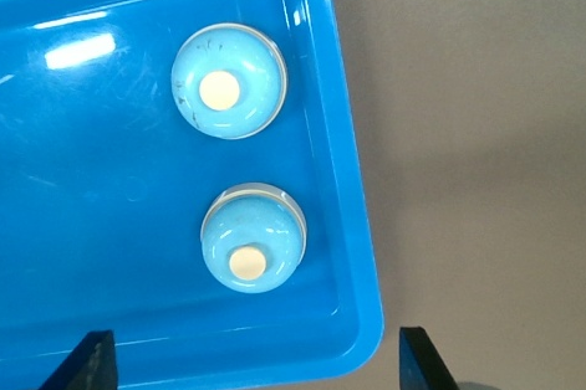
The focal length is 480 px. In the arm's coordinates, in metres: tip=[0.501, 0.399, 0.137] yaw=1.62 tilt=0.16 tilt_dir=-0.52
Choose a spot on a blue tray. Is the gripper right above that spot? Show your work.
Blue tray: at (69, 237)
Where the gripper would land: (284, 220)
Gap right in the image ≈ -0.142 m
Gap up in the image ≈ -0.025 m
Image right, in the arm's axes = (cos(yaw), sin(yaw)) = (cos(1.62), sin(1.62)) = (-0.049, 0.999)
Image up, in the arm's axes = (-sin(yaw), cos(yaw)) = (-0.999, -0.049)
Move = gap right × image right + gap up × image up = -0.142 × (-0.049, 0.999) + (-0.025) × (-0.999, -0.049) = (0.032, -0.141) m
Goal = tip + move = (0.501, 0.399) + (0.032, -0.141) = (0.533, 0.258) m
Distance to move = √(0.032² + (-0.141)²) = 0.145 m
Lined up (within 0.02 m)? 0.145 ≥ 0.02, so no
